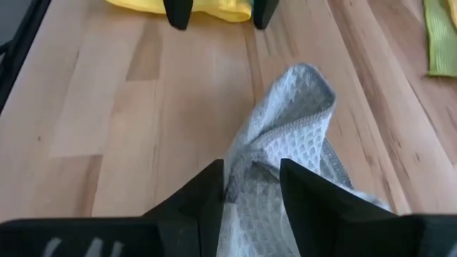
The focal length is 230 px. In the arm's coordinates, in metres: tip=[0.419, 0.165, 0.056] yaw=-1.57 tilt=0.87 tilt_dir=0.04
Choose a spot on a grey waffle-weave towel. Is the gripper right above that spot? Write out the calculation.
Grey waffle-weave towel: at (281, 133)
Going straight down, the gripper lands at: (252, 186)
Error right in the picture ≈ 0.018 m
Error up in the picture ≈ 0.029 m
Picture right, in the arm's axes = (cos(yaw), sin(yaw)) = (cos(-1.57), sin(-1.57)) = (0.001, -1.000)
Picture up, in the arm's axes = (-sin(yaw), cos(yaw)) = (1.000, 0.001)
Move = error right * picture right + error up * picture up = 0.018 * (0.001, -1.000) + 0.029 * (1.000, 0.001) = (0.029, -0.018) m
Target = tip + move = (0.419, 0.165) + (0.029, -0.018) = (0.448, 0.147) m
Length of the move = sqrt(0.029^2 + (-0.018)^2) = 0.034 m
Lined up (within 0.02 m)? 0.034 >= 0.02, so no
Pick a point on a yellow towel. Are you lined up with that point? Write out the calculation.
Yellow towel: at (230, 10)
Going straight down, the gripper lands at: (252, 186)
Error right in the picture ≈ -0.014 m
Error up in the picture ≈ 0.177 m
Picture right, in the arm's axes = (cos(yaw), sin(yaw)) = (cos(-1.57), sin(-1.57)) = (0.001, -1.000)
Picture up, in the arm's axes = (-sin(yaw), cos(yaw)) = (1.000, 0.001)
Move = error right * picture right + error up * picture up = -0.014 * (0.001, -1.000) + 0.177 * (1.000, 0.001) = (0.177, 0.014) m
Target = tip + move = (0.419, 0.165) + (0.177, 0.014) = (0.596, 0.179) m
Length of the move = sqrt(0.177^2 + 0.014^2) = 0.178 m
Lined up (within 0.02 m)? 0.178 >= 0.02, so no
